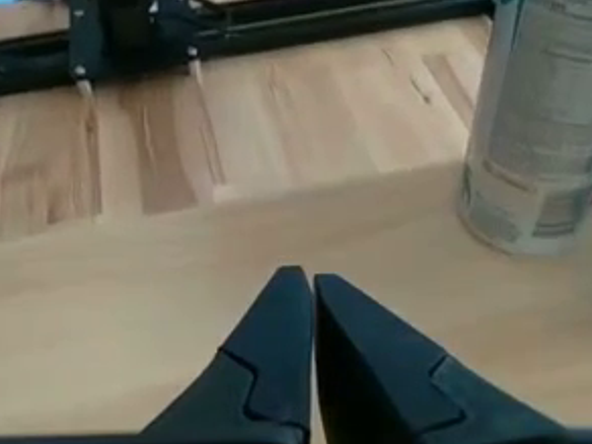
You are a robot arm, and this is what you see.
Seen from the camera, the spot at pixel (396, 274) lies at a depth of 284 mm.
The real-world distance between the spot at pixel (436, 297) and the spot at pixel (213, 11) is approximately 472 mm.
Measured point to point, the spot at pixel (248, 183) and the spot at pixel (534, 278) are 288 mm apart.
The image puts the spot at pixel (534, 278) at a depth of 280 mm.
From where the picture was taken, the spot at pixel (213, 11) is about 653 mm away.
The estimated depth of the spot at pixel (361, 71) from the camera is 623 mm.
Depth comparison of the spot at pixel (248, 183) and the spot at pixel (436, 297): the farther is the spot at pixel (248, 183).
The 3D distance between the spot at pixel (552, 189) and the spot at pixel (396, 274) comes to 72 mm.
